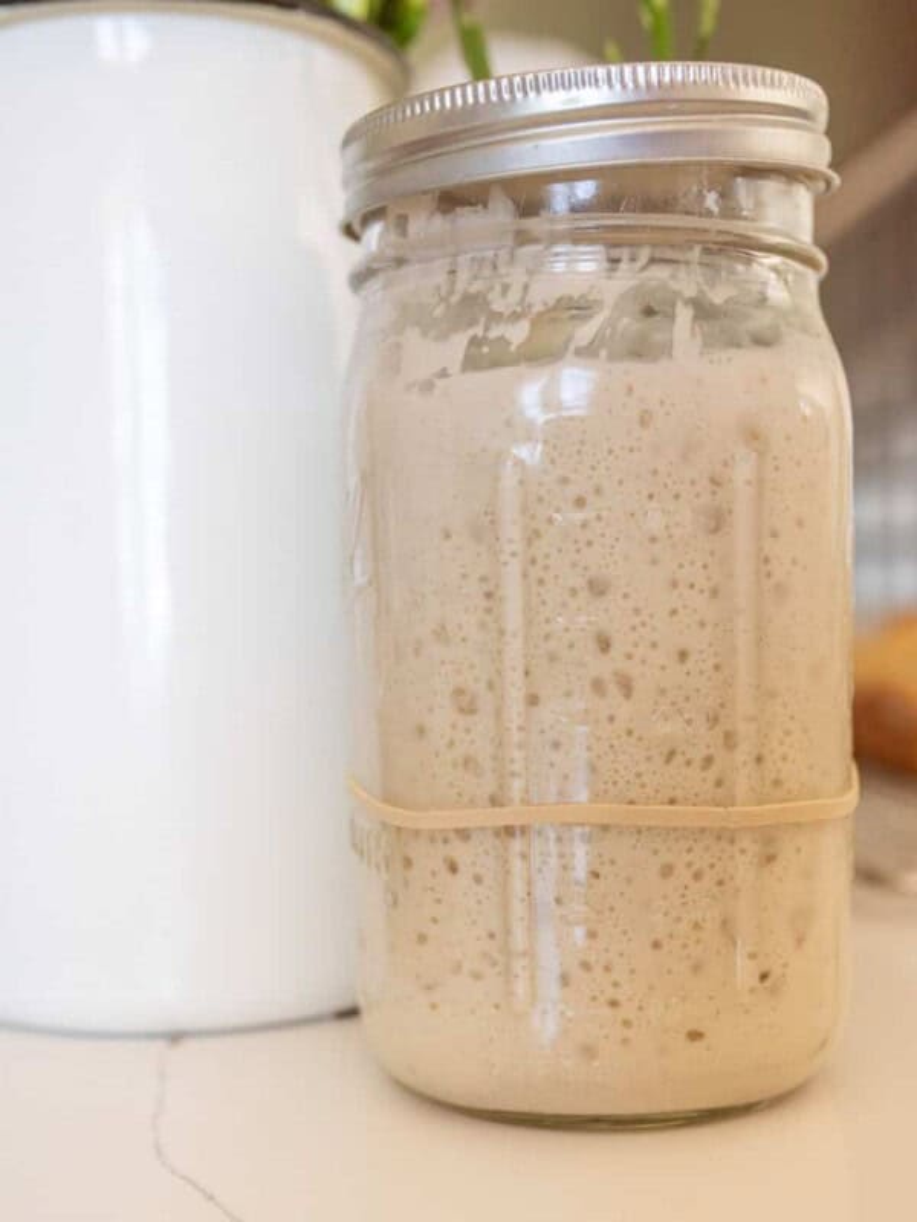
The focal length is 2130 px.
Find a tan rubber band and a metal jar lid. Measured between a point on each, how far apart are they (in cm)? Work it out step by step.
Tan rubber band: pixel (615, 814), depth ≈ 37.8 cm
Metal jar lid: pixel (583, 126), depth ≈ 37.4 cm
Difference across the image ≈ 12.1 cm
Depth difference = 37.8 − 37.4 = 0.4 cm
Straight-line distance = √(difference across the image² + depth difference²) = √(12.1² + 0.4²) = 12.1 cm
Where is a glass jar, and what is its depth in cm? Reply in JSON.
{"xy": [601, 601], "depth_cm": 37.7}
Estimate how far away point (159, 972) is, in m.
0.44
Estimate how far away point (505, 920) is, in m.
0.39
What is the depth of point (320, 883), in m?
0.45
